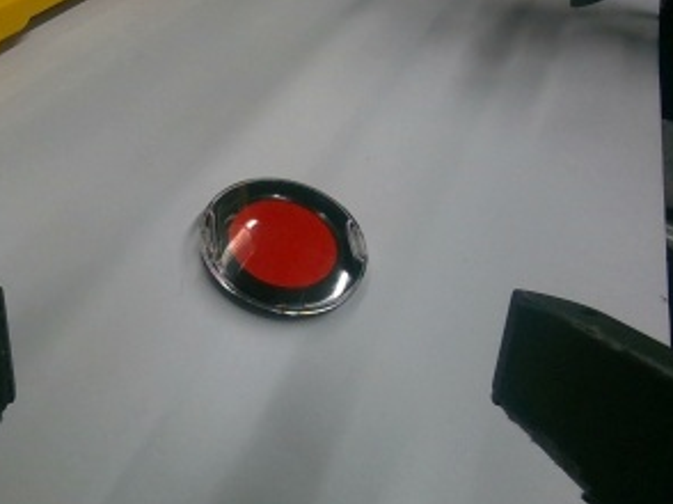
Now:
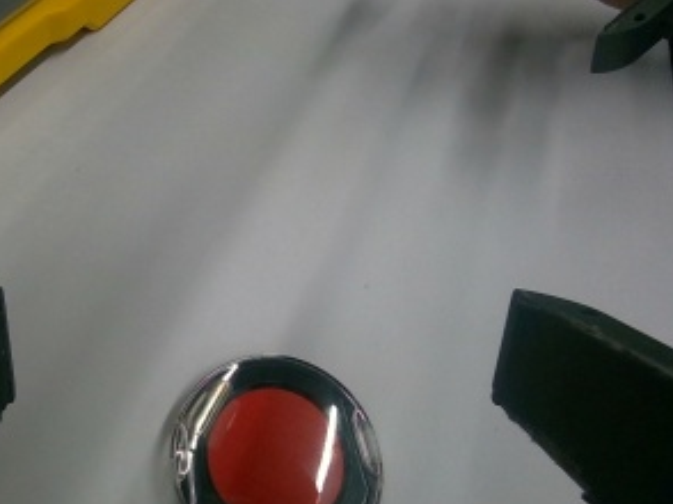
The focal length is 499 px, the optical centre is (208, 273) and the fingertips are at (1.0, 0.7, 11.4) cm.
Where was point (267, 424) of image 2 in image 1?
[278, 222]
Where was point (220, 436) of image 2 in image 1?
[241, 226]
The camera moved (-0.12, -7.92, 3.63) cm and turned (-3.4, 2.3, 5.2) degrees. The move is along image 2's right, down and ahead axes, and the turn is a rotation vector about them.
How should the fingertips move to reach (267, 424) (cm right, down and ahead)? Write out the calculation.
In image 1: (278, 222)
Lens distortion: small
Without the rotation = (278, 222) rotated by (3.4, -2.3, -5.2) degrees = (252, 187)
Parallax in y = 187 - 424 = -237 px
Pixels from centre = 187 - 273 = -86 px
Depth = (focal length × move down - pixels from centre × move ahead) / parallax = (499 × (-7.92) - (-86) × 3.63) / (-237) = (-3952.08 - (-312.18)) / (-237) = -3639.9 / (-237) = 15.4 cm
Right of the camera = (x - centre x) × depth / focal length = (267 - 208) × 15.4 / 499 = 1.8 cm
Down from the camera = (y - centre y) × depth / focal length = (424 - 273) × 15.4 / 499 = 4.7 cm
From the fingertips = (right, down, depth) - fingertips = (1.8, 4.7, 15.4) - (1.0, 0.7, 11.4) = (0.8, 4.0, 4.0) cm
If I closed now, would that point be between the fingertips? no
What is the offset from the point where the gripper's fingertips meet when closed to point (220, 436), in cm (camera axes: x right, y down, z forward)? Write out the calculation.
In image 1: (241, 226)
Lens distortion: small
Without the rotation = (241, 226) rotated by (3.4, -2.3, -5.2) degrees = (215, 194)
Parallax in y = 194 - 436 = -242 px
Pixels from centre = 194 - 273 = -79 px
Depth = (focal length × move down - pixels from centre × move ahead) / parallax = (499 × (-7.92) - (-79) × 3.63) / (-242) = (-3952.08 - (-286.77)) / (-242) = -3665.31 / (-242) = 15.1 cm
Right of the camera = (x - centre x) × depth / focal length = (220 - 208) × 15.1 / 499 = 0.4 cm
Down from the camera = (y - centre y) × depth / focal length = (436 - 273) × 15.1 / 499 = 4.9 cm
From the fingertips = (right, down, depth) - fingertips = (0.4, 4.9, 15.1) - (1.0, 0.7, 11.4) = (-0.6, 4.2, 3.7) cm
If I closed now, would that point be between the fingertips? no
